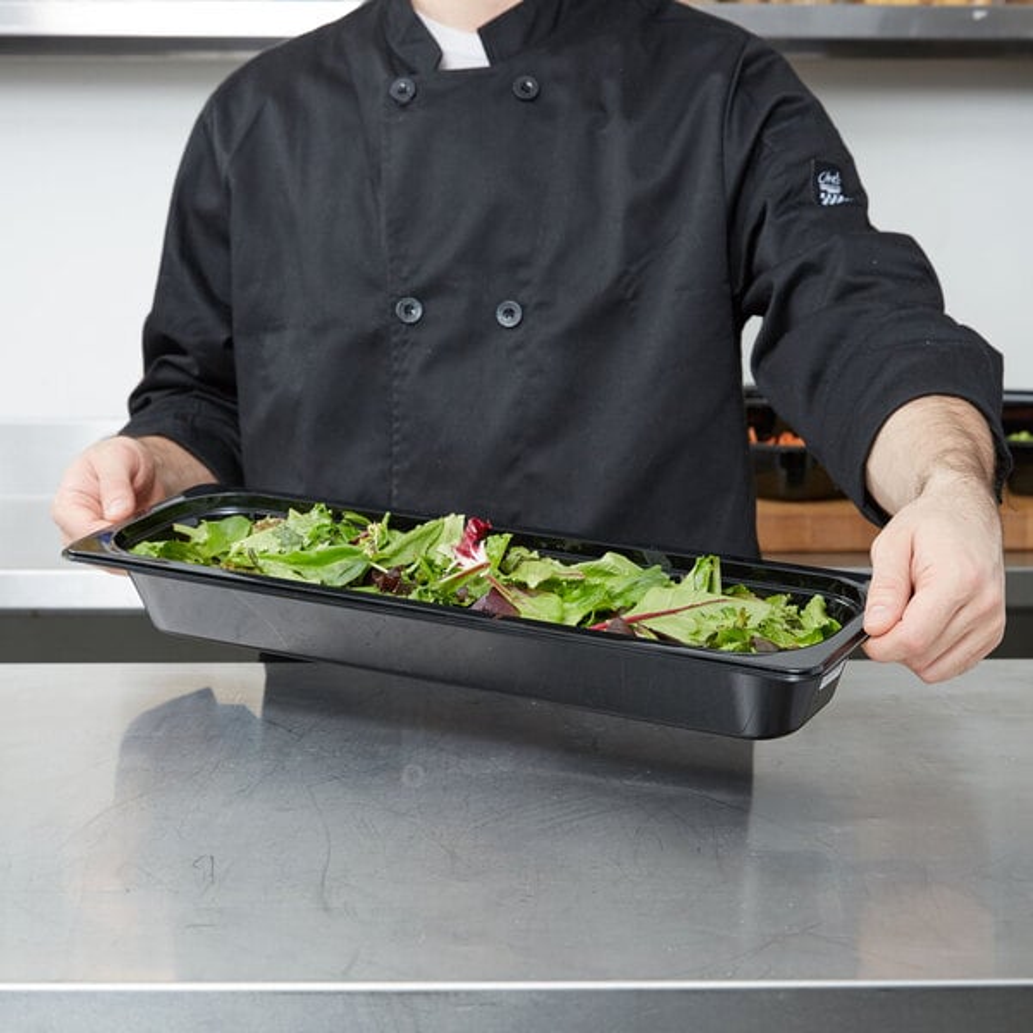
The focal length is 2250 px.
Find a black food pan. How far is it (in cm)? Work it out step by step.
Position in the image: (484, 636)
Opposite edges: (64, 553), (835, 677)
Size in pixels = sqrt((835 - 64)^2 + (677 - 553)^2) = 781 px
Physical size: about 50.6 cm
Distance = focal length * physical size / size in pixels = 2250 * 50.6 / 781 = 145.8 cm
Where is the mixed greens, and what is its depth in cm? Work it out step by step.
Position in the image: (500, 575)
Opposite edges: (138, 544), (835, 627)
Size in pixels = sqrt((835 - 138)^2 + (627 - 544)^2) = 702 px
Physical size: about 47.8 cm
Distance = focal length * physical size / size in pixels = 2250 * 47.8 / 702 = 153.2 cm
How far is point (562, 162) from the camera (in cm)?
198.7
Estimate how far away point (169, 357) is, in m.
2.16
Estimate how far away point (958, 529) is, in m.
1.43
